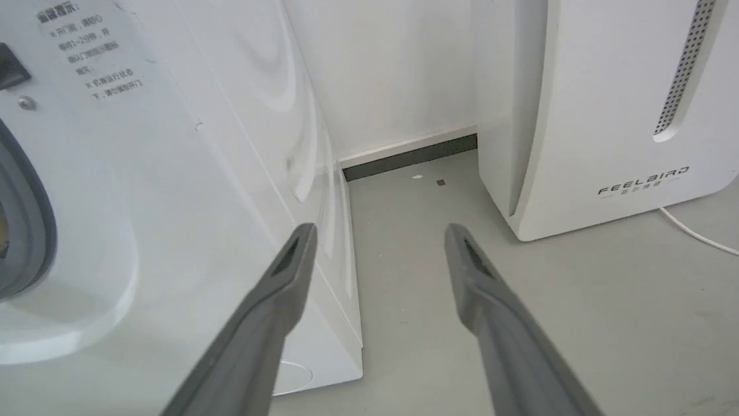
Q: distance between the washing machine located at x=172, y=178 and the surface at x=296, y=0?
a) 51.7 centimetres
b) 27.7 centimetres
a
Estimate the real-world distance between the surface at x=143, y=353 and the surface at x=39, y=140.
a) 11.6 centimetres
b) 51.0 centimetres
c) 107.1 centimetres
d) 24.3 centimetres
d
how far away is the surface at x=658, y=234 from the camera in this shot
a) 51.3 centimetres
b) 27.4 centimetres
a
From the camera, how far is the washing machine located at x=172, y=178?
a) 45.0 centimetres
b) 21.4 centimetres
b
